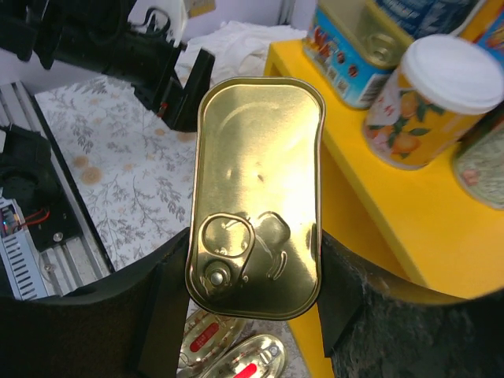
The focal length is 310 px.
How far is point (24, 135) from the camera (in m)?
0.437
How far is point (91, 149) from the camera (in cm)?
60.8
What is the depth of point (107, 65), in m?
0.320
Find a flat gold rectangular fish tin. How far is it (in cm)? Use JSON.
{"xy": [256, 197], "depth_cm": 12.5}
